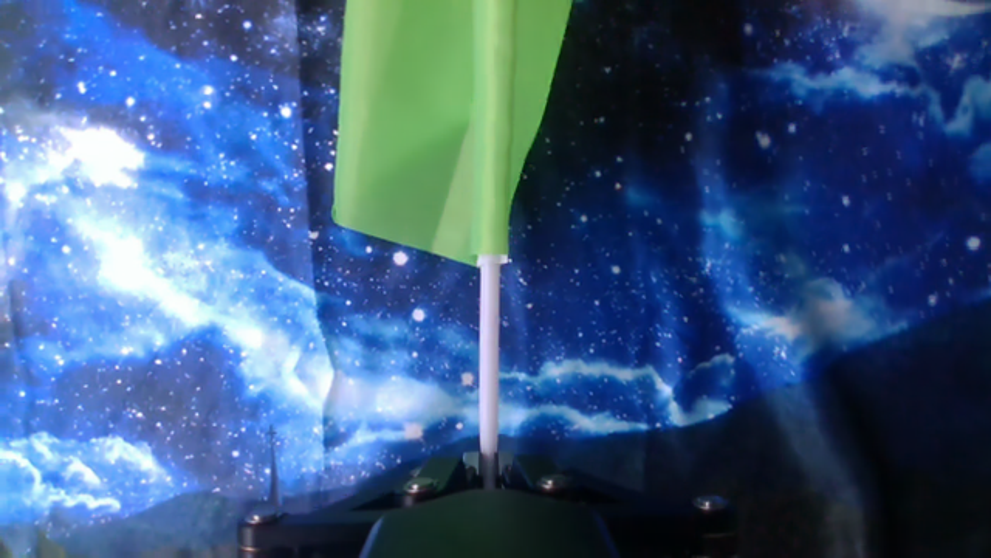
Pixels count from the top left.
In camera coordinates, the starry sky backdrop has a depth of 433 mm.
